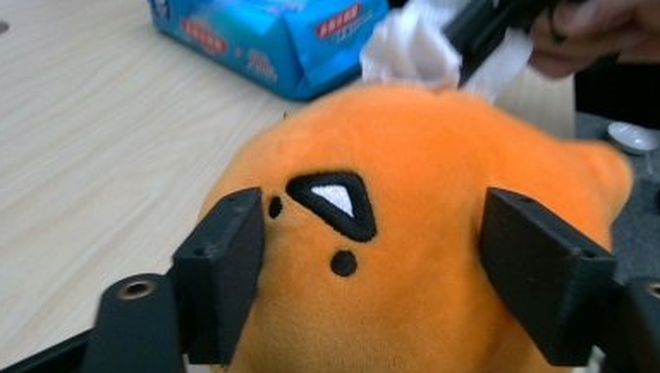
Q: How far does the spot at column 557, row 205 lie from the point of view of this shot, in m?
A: 0.099
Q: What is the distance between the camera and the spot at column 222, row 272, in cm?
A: 6.6
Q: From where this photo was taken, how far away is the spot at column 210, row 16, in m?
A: 0.289
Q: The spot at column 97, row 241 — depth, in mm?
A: 190
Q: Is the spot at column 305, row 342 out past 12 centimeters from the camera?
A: no
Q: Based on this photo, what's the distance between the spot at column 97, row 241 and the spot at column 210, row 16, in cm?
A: 18.9
